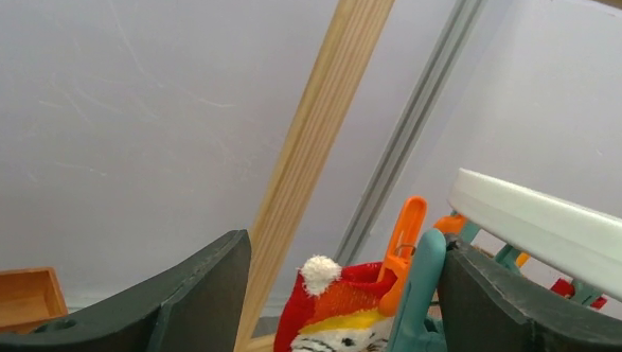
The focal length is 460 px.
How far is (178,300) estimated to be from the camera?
9.2 centimetres

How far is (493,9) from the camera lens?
63.7 centimetres

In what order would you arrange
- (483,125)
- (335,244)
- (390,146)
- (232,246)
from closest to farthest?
1. (232,246)
2. (483,125)
3. (390,146)
4. (335,244)

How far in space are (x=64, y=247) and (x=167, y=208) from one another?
0.469ft

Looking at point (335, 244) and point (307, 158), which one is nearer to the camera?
point (307, 158)

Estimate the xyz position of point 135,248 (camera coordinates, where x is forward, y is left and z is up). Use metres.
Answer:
(0.685, 0.254, -0.106)

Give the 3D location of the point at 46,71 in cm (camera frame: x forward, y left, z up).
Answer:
(53.3, 29.3, 11.6)

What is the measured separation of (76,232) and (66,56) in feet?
0.787

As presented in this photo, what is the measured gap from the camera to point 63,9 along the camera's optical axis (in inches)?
20.07

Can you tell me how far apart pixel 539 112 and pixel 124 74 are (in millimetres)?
510

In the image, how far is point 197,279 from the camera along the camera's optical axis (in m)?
0.104

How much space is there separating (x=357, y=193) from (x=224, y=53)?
32.9 cm

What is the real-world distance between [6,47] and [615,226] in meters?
0.583

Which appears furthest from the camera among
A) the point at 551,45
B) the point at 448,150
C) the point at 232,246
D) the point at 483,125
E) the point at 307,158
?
the point at 448,150

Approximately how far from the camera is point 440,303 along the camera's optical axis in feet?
0.458

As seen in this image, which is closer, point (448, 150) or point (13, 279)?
point (13, 279)

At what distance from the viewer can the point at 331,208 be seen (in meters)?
0.781

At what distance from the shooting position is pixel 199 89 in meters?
0.604

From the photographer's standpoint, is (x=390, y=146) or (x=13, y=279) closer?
(x=13, y=279)

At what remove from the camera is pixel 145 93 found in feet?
1.911

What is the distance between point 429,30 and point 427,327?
0.618 metres

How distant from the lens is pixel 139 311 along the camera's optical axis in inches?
3.34

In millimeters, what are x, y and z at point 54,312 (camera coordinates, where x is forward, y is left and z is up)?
(586, 316, -169)
